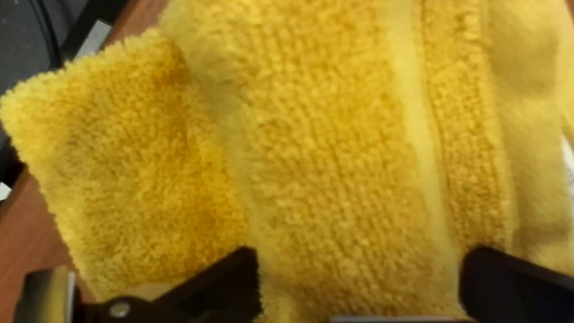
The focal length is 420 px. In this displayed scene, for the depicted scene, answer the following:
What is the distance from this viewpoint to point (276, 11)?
102 millimetres

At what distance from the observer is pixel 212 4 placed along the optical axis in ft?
0.34

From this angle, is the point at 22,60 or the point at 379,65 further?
the point at 22,60

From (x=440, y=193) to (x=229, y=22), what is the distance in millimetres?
73

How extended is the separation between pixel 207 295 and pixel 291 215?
30 millimetres

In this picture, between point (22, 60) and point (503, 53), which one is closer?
point (503, 53)

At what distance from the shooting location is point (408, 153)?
0.12m

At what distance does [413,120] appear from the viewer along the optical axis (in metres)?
0.12

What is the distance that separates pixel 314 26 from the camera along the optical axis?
105 millimetres

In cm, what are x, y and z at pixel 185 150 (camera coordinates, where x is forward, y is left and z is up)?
(12.1, 2.9, 0.3)

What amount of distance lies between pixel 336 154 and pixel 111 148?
0.198 ft

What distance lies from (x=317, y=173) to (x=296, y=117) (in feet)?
0.05

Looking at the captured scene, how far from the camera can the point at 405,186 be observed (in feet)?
0.38

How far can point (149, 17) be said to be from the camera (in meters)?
0.14

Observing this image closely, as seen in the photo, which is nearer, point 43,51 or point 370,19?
point 370,19

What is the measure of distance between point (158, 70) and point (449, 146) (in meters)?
0.08

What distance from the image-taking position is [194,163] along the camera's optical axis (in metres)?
0.12

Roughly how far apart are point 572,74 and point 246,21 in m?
0.09

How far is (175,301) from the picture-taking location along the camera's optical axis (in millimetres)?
101

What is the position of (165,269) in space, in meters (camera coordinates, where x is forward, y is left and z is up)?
(0.120, 0.035, -0.031)

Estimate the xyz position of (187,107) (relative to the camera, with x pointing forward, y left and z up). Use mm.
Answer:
(120, 28, 15)
